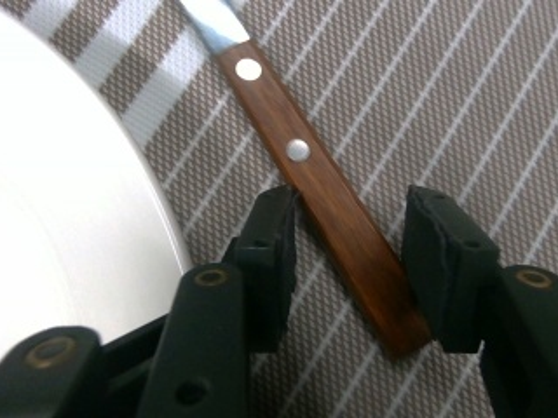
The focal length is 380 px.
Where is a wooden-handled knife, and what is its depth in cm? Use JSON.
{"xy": [363, 256], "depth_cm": 9.3}
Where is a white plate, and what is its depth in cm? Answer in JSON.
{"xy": [70, 256], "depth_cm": 7.8}
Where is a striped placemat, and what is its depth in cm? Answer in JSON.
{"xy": [504, 101], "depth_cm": 11.4}
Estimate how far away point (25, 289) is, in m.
0.103
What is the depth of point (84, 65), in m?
0.115
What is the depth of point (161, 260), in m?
0.074
